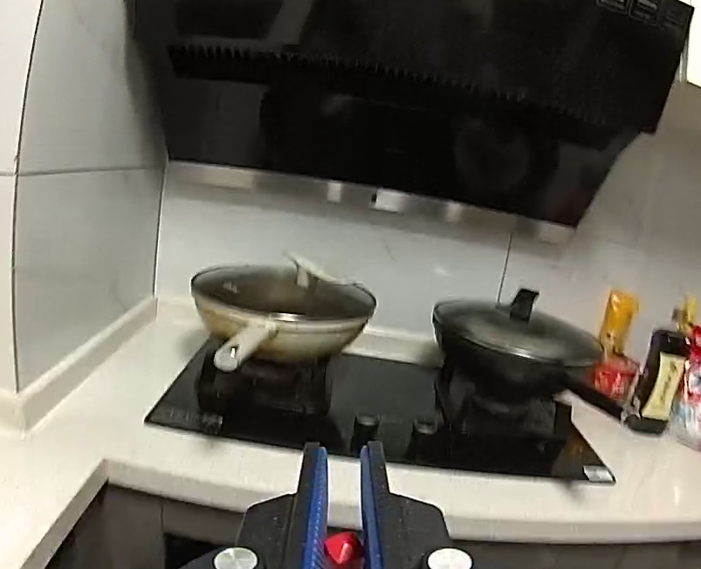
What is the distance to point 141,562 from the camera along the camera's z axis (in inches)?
27.25

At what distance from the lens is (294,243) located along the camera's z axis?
3.874ft

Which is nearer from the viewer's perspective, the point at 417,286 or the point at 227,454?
the point at 227,454

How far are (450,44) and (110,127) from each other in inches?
22.30

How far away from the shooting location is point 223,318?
2.647 ft

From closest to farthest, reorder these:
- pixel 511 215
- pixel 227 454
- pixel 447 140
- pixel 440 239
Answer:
pixel 227 454
pixel 447 140
pixel 511 215
pixel 440 239

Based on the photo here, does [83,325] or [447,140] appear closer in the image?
[83,325]

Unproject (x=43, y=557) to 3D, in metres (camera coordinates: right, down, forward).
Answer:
(-0.333, 0.290, 0.456)

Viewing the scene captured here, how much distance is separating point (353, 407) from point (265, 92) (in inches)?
23.30

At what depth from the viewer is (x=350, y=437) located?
31.92 inches

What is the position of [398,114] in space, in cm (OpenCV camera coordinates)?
(8.9, -31.5, 95.8)

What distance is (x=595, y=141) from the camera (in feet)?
2.997

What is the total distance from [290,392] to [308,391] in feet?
0.123

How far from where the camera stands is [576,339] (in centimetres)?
88.2

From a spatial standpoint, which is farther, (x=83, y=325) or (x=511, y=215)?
(x=511, y=215)

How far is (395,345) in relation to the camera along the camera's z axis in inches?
47.12

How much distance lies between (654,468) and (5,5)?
1.260 metres

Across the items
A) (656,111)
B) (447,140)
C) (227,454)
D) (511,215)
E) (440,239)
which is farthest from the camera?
(440,239)

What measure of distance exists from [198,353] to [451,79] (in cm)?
68.4

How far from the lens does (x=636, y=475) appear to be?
2.620ft

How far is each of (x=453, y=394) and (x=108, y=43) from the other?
2.800 ft

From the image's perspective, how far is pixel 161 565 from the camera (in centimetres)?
69.3

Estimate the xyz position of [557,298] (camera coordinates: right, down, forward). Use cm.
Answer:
(48.8, 3.0, 120.3)
